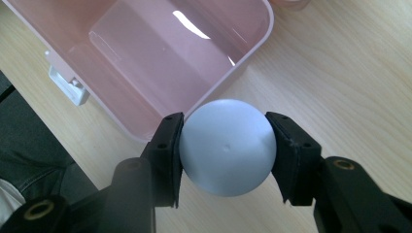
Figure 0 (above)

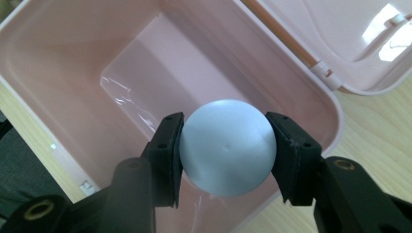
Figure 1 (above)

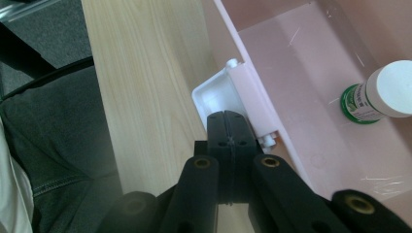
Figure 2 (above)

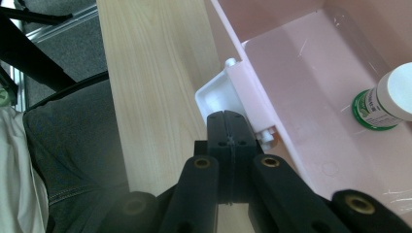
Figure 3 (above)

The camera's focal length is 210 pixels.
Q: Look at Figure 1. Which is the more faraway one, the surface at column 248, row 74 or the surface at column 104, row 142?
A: the surface at column 248, row 74
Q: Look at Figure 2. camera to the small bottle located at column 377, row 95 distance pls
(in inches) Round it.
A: about 6 inches
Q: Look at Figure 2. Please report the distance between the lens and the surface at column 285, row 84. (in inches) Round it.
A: about 8 inches
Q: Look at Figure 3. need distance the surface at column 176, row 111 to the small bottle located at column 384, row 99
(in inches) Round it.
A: about 7 inches
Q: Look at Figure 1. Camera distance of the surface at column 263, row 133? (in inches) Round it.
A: about 3 inches
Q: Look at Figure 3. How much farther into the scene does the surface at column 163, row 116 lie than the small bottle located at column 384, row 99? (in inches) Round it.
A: about 3 inches
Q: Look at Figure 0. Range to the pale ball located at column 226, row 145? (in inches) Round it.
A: about 3 inches
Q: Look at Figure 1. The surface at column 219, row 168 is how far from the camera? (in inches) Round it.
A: about 3 inches
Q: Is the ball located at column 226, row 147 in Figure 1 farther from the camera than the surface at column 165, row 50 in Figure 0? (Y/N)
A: N
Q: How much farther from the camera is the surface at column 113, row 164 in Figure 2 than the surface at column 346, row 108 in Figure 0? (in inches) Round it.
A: 2 inches
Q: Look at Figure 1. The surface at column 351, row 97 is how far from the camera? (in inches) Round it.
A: about 10 inches
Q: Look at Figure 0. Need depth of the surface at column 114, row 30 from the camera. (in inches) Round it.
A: about 12 inches
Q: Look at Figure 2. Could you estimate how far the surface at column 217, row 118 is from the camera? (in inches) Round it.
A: about 4 inches
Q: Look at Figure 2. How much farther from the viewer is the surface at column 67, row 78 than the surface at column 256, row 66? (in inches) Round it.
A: about 5 inches
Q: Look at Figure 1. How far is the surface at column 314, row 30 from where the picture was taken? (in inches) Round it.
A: about 10 inches
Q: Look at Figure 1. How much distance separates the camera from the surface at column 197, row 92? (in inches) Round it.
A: about 10 inches
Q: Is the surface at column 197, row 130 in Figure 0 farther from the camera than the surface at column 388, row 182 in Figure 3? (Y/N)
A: N
